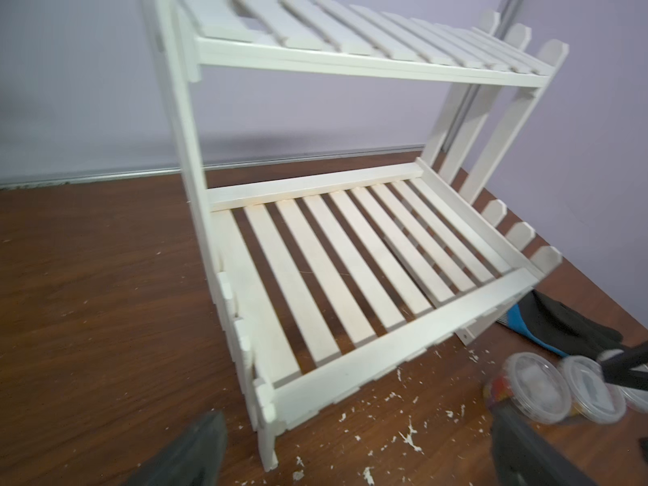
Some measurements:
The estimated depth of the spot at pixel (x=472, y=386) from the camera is 0.319m.
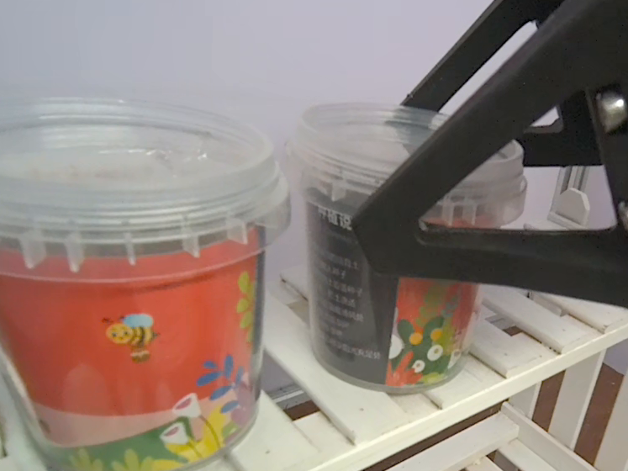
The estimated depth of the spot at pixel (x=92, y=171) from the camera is 0.123m.
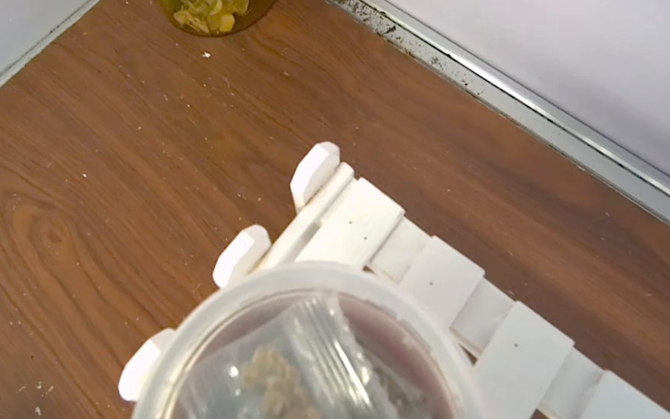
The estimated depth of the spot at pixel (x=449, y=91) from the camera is 0.539m.
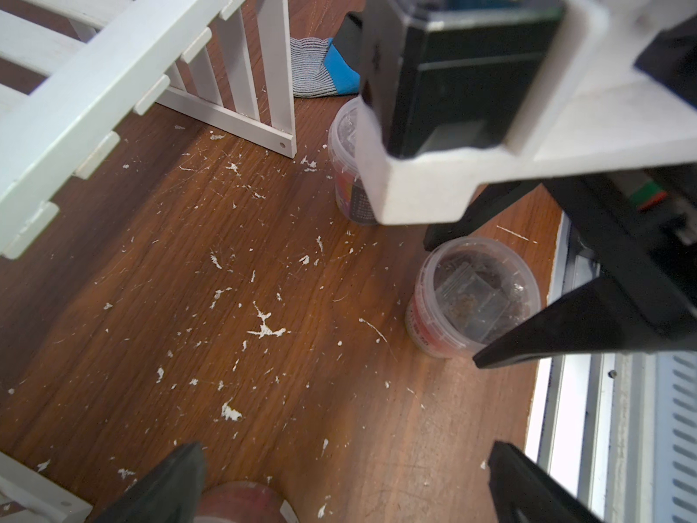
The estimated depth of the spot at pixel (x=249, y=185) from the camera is 0.260m.
